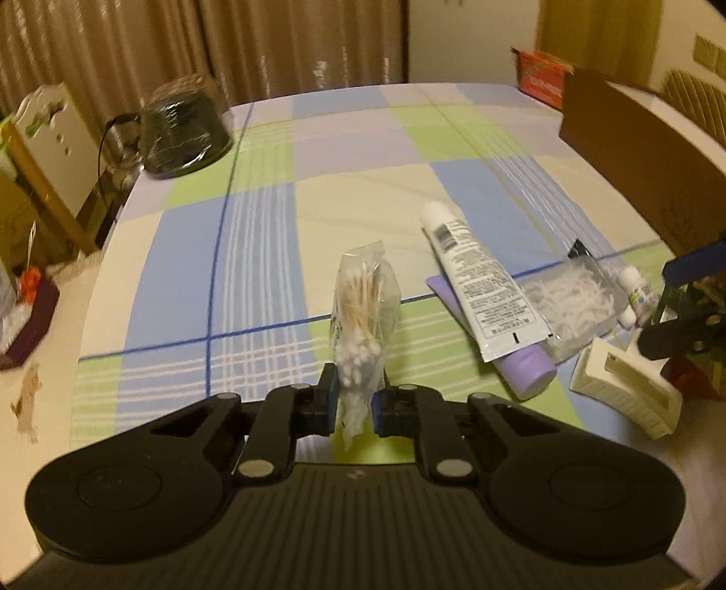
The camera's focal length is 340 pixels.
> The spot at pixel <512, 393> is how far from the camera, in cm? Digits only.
18.3
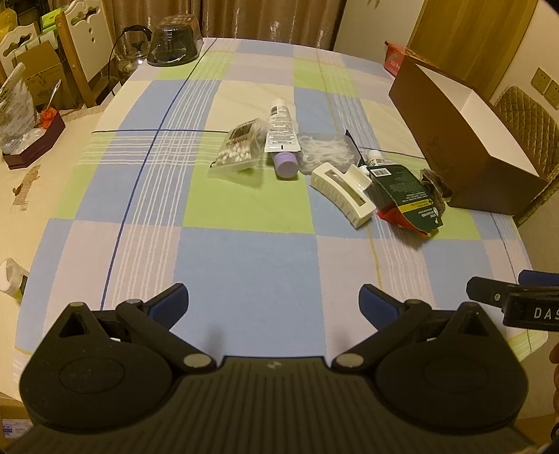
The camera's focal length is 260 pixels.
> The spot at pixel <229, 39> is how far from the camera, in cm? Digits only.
59.5
